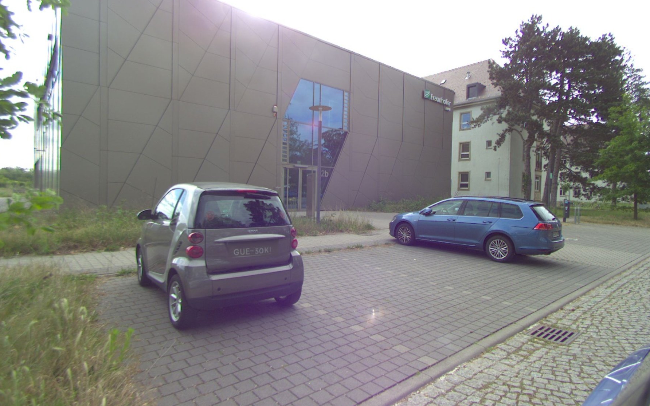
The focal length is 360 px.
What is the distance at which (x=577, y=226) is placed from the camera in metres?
18.8

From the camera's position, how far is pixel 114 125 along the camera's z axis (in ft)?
47.8

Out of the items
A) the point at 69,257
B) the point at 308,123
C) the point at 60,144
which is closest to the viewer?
the point at 69,257

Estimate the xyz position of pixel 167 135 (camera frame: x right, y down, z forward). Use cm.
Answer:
(-693, -287, 1587)

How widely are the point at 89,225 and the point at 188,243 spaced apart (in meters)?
6.31

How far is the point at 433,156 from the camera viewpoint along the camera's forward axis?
29186 millimetres

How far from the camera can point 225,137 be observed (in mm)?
17601

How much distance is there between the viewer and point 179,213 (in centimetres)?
424

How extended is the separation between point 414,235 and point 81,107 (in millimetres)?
13167

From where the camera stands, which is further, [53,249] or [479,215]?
[479,215]

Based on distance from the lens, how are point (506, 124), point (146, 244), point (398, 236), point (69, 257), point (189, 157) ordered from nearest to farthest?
point (146, 244) → point (69, 257) → point (398, 236) → point (189, 157) → point (506, 124)

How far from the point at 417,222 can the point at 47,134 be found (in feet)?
62.9

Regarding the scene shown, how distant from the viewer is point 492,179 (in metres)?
40.3

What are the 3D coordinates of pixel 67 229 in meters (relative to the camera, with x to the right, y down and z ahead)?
(-6.26, 0.62, 8.82)

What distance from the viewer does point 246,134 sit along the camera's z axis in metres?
18.4

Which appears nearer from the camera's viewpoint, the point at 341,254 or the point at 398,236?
the point at 341,254

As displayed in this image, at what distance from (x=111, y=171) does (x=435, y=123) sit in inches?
925

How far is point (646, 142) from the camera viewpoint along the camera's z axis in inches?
877

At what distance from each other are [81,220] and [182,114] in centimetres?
857

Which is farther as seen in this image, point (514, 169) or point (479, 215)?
point (514, 169)

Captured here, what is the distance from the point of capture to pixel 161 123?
1571cm

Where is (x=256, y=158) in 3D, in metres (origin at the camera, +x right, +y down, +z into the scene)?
(-3.54, -2.22, 18.80)

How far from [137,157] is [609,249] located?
17302 mm
